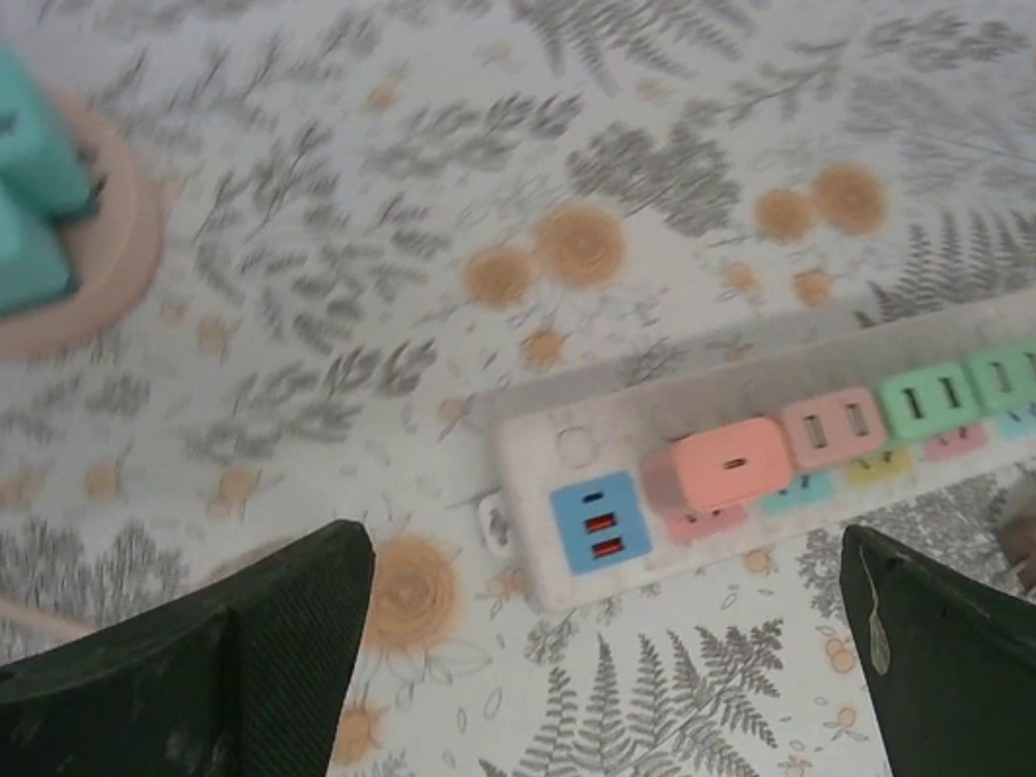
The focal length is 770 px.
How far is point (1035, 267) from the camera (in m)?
0.411
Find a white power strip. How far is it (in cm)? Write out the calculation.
Location: (567, 444)
Endpoints: (784, 354), (835, 520)
Size in the image = √((835 - 784)² + (520 - 354)²) = 174 px
Real size ≈ 7.4 cm
Depth = focal length × real size / size in the image = 770 × 7.4 / 174 = 32.7 cm
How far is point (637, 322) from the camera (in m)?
0.352
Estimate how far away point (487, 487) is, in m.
0.322
